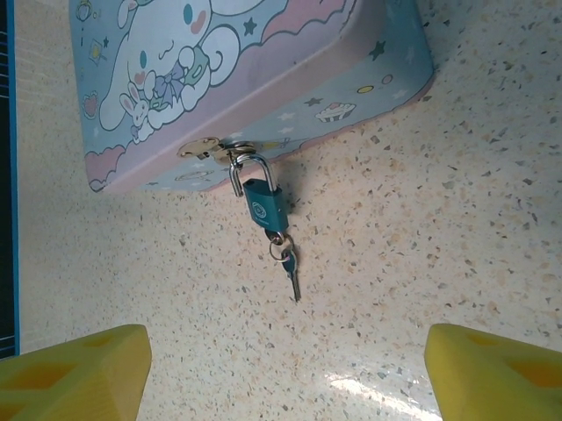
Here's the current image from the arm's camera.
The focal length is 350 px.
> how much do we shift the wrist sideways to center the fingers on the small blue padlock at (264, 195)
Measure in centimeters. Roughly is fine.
left 1
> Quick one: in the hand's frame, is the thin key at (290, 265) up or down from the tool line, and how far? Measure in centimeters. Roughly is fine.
down 4
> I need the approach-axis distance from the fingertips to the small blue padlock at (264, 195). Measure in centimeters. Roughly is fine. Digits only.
9
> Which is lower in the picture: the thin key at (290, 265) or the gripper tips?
the gripper tips
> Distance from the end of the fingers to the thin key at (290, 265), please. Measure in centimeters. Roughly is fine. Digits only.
10
